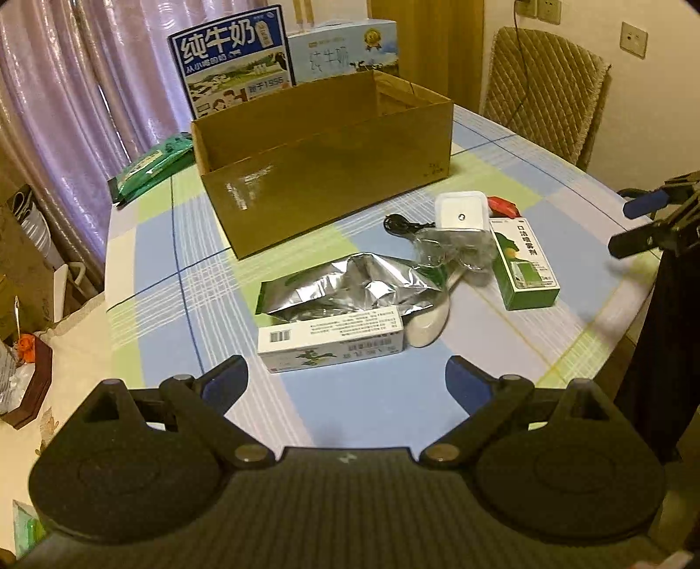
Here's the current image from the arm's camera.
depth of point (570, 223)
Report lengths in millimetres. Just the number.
382
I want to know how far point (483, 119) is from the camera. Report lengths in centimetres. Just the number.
61.0
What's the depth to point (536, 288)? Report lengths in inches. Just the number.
11.1
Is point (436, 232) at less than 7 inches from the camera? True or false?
false
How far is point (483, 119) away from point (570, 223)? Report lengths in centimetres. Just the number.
35.6
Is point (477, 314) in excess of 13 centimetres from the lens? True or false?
true
